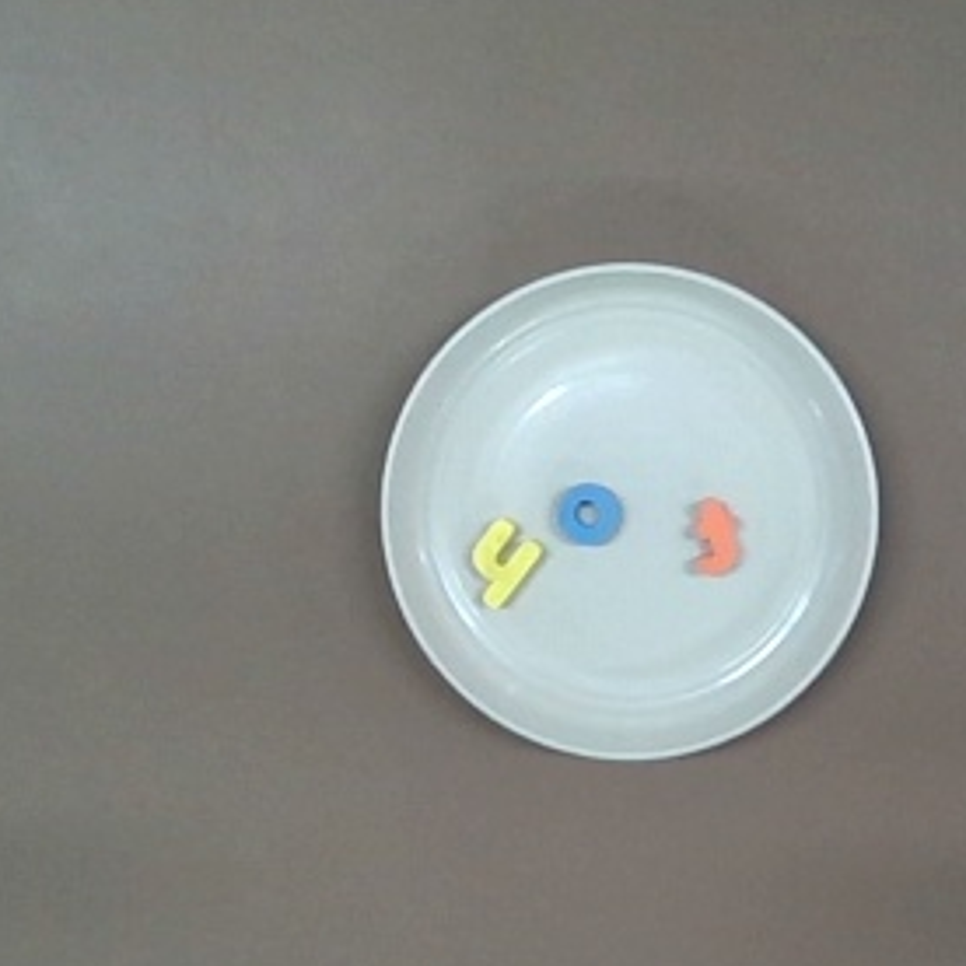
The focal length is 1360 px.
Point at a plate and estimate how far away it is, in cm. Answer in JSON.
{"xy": [628, 481], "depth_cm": 55.7}
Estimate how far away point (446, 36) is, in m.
0.532
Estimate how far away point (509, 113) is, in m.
0.537
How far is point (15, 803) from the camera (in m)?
0.587
